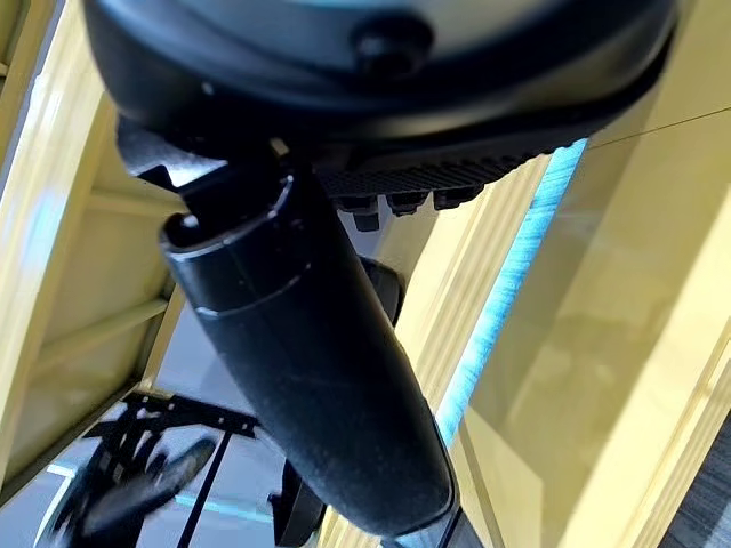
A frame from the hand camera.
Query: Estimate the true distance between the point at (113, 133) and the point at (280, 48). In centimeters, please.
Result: 36.9 cm
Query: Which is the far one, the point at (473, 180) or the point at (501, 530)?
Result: the point at (501, 530)
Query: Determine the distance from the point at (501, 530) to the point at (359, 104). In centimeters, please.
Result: 80.8 cm
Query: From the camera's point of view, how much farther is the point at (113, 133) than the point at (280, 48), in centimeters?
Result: 27.3 cm
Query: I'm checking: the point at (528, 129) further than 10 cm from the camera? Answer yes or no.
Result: no
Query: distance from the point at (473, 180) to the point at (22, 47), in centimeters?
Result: 92.0 cm
